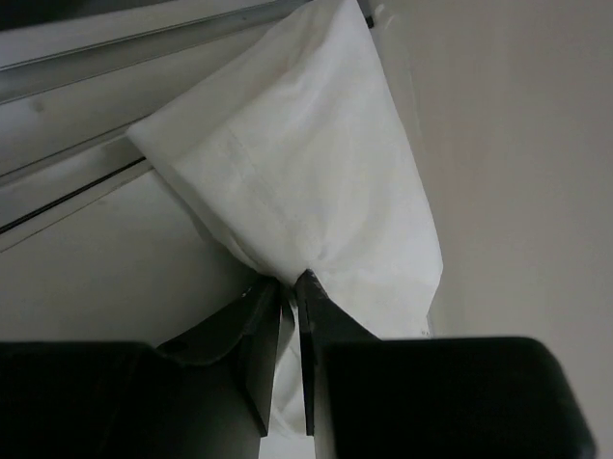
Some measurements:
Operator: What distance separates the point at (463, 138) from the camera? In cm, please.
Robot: I'd say 23.9 cm.
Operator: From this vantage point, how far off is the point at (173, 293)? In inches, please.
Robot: I'd say 4.7 in.
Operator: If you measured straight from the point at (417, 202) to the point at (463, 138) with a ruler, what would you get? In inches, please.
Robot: My estimate is 2.1 in.
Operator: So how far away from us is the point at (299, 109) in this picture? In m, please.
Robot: It's roughly 0.154 m from the lens.
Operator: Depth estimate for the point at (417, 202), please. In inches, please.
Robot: Around 8.9 in.
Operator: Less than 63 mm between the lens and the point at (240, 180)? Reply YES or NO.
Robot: NO.
